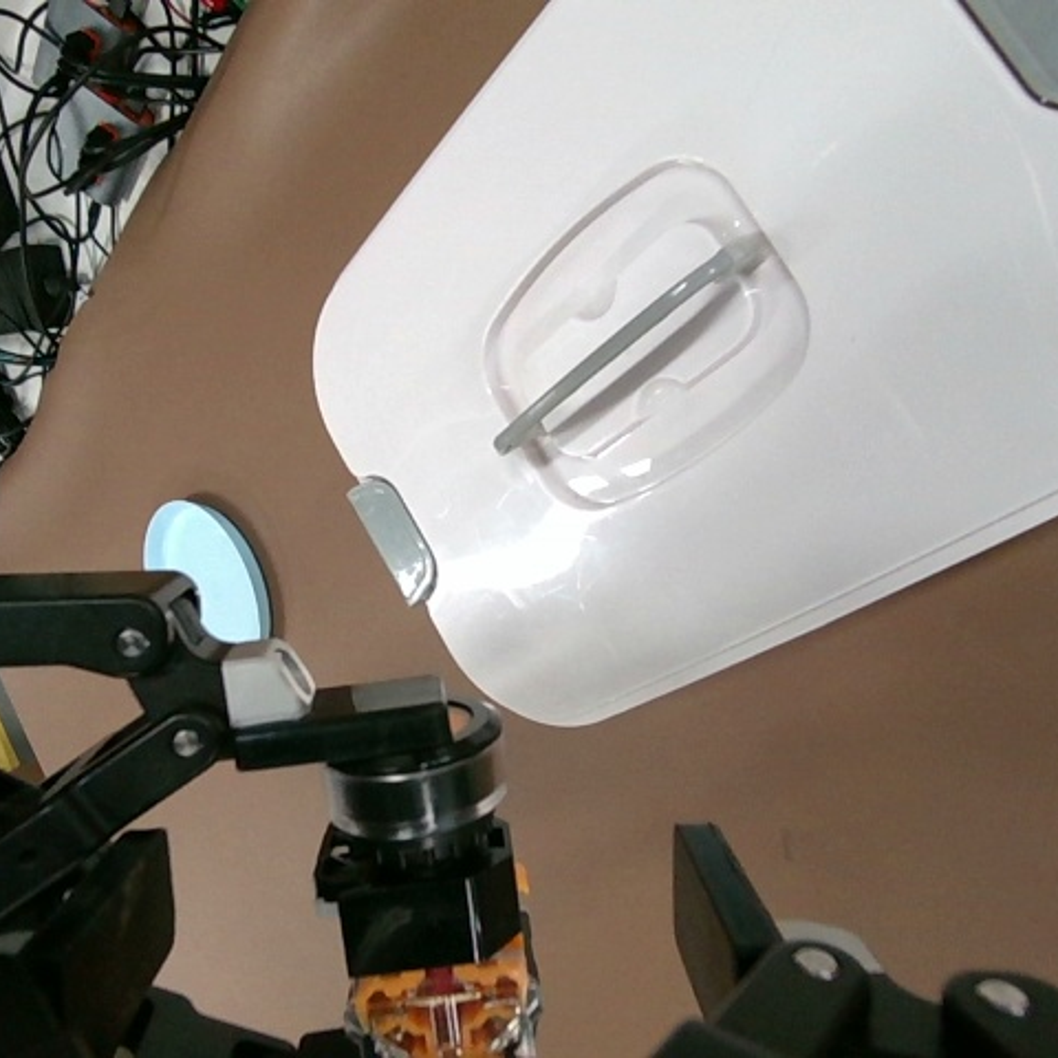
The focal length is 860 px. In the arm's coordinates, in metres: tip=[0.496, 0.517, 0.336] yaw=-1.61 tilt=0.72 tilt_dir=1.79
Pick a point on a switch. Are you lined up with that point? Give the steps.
Switch: at (430, 904)
Going straight down, the gripper lands at: (780, 587)
Offset right in the image ≈ -0.017 m
Offset up in the image ≈ -0.036 m
Image right, in the arm's axes = (cos(yaw), sin(yaw)) = (cos(-1.61), sin(-1.61)) = (-0.039, -0.999)
Image up, in the arm's axes = (-sin(yaw), cos(yaw)) = (0.999, -0.039)
Move = offset right × image right + offset up × image up = -0.017 × (-0.039, -0.999) + (-0.036) × (0.999, -0.039) = (-0.035, 0.018) m
Target = tip + move = (0.496, 0.517) + (-0.035, 0.018) = (0.461, 0.535) m
Length of the move = √((-0.035)² + 0.018²) = 0.039 m
Lined up (within 0.02 m)? 0.039 ≥ 0.02, so no
